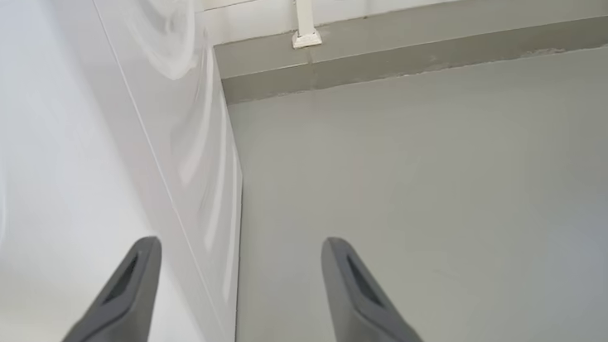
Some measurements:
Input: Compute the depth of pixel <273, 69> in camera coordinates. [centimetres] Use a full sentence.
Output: The range from the camera to pixel <273, 69> is 109.6 centimeters.
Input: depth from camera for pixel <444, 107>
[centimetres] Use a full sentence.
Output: Measured from the camera, pixel <444, 107> is 97.6 centimeters away.
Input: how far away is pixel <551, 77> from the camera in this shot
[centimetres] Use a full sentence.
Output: The camera depth at pixel <551, 77> is 102.7 centimeters.
